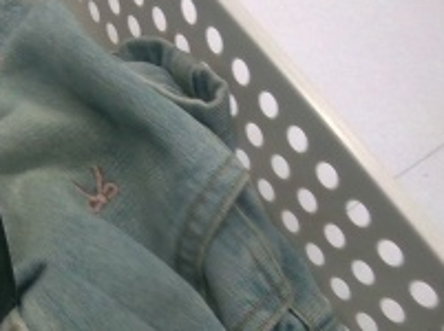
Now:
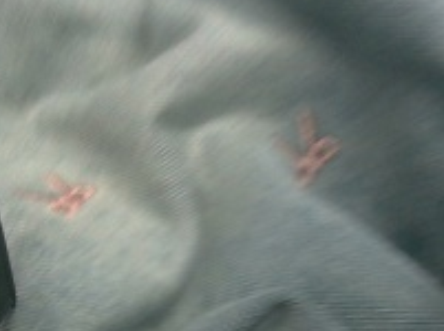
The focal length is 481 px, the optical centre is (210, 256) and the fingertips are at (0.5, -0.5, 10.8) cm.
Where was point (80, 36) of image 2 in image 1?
out of view
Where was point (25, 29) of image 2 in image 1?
out of view
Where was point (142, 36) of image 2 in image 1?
out of view
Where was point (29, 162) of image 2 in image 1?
out of view
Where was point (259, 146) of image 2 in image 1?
[63, 187]
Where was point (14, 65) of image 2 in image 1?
out of view
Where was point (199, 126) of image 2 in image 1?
[20, 174]
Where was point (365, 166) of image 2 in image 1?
[134, 199]
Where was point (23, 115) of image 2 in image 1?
out of view
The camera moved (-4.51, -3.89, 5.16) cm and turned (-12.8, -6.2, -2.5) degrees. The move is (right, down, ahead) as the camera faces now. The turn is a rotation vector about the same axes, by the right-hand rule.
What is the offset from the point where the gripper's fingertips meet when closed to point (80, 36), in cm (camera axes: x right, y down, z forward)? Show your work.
In image 1: out of view, so can't triangulate
Depth by eye ≈ 12.3 cm
Right of the camera = (x − centre x) × depth / focal length = (80 − 210) × 12.3 / 481 = -3.3 cm
Down from the camera = (y − centre y) × depth / focal length = (36 − 256) × 12.3 / 481 = -5.6 cm
Offset = (right, down, depth) − fingertips = (-3.3, -5.6, 12.3) − (0.5, -0.5, 10.8) = (-3.8, -5.1, 1.5) cm
Between the fingers? no
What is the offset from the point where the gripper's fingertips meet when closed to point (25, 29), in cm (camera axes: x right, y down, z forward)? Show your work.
In image 1: out of view, so can't triangulate
Depth by eye ≈ 11.7 cm
Right of the camera = (x − centre x) × depth / focal length = (25 − 210) × 11.7 / 481 = -4.5 cm
Down from the camera = (y − centre y) × depth / focal length = (29 − 256) × 11.7 / 481 = -5.5 cm
Offset = (right, down, depth) − fingertips = (-4.5, -5.5, 11.7) − (0.5, -0.5, 10.8) = (-5.0, -5.0, 0.9) cm
Between the fingers? no
